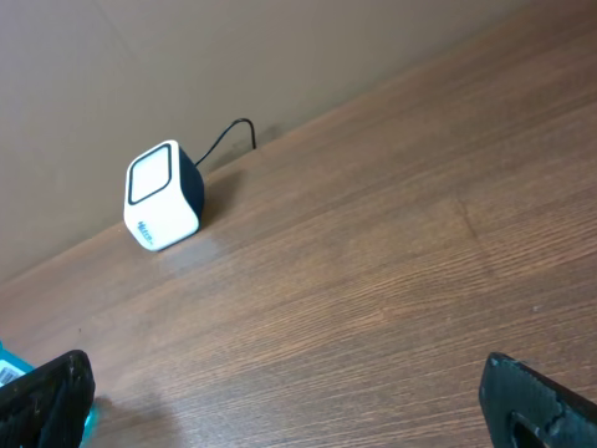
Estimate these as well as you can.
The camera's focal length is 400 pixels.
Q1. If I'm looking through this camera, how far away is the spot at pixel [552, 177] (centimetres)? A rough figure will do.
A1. Close to 29 centimetres.

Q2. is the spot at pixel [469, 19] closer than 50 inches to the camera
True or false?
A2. true

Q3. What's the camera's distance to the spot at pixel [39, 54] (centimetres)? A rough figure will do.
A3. Estimated at 55 centimetres.

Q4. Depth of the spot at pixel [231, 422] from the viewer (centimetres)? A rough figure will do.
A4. I'd estimate 27 centimetres.

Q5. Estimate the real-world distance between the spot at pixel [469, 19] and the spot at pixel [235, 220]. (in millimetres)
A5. It comes to 417 millimetres.

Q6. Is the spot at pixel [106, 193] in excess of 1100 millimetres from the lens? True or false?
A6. false

